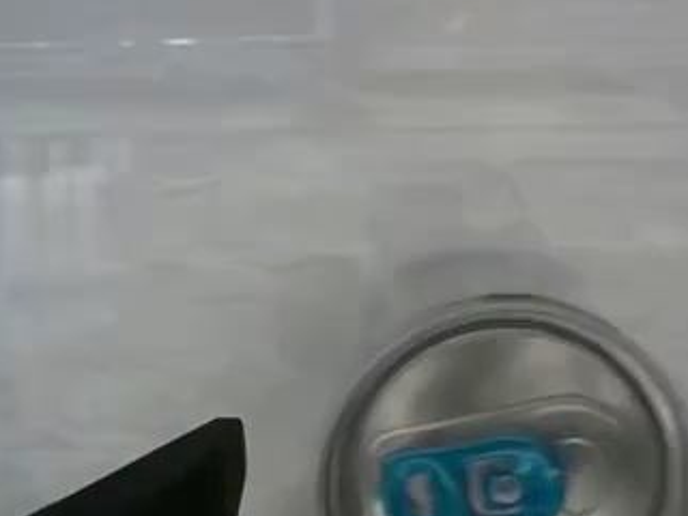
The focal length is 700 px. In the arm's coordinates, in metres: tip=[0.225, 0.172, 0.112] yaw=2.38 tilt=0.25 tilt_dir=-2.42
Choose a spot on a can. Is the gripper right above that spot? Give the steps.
Can: pixel (506, 504)
Spot straight below the gripper: (464, 446)
Offset right in the picture ≈ 0.006 m
Offset up in the picture ≈ -0.006 m
Picture right, in the arm's axes = (cos(yaw), sin(yaw)) = (cos(2.38), sin(2.38)) = (-0.724, 0.690)
Picture up, in the arm's axes = (-sin(yaw), cos(yaw)) = (-0.690, -0.724)
Move = offset right × picture right + offset up × picture up = 0.006 × (-0.724, 0.690) + (-0.006) × (-0.690, -0.724) = (0.000, 0.008) m
Target = tip + move = (0.225, 0.172) + (0.000, 0.008) = (0.225, 0.180) m
Distance to move = √(0.000² + 0.008²) = 0.008 m
Lined up (within 0.02 m)? 0.008 < 0.02, so yes
